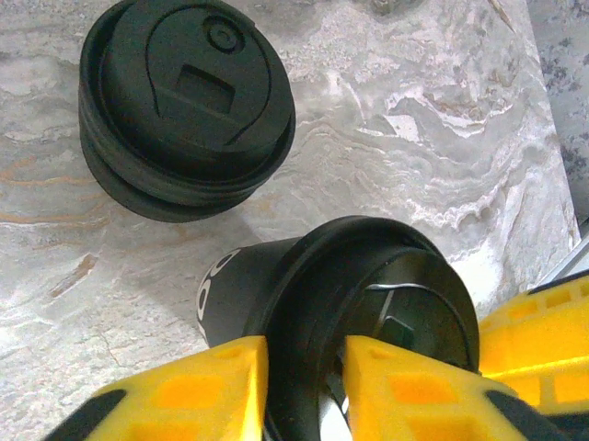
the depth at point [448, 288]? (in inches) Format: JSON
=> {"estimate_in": 4.7}
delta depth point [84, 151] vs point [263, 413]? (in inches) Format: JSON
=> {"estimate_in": 2.7}
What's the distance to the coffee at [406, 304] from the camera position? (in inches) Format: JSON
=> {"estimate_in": 4.4}
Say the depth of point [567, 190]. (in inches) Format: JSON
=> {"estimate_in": 16.0}
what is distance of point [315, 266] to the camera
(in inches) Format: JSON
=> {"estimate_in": 4.2}
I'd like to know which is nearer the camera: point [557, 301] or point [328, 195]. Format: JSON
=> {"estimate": "point [557, 301]"}
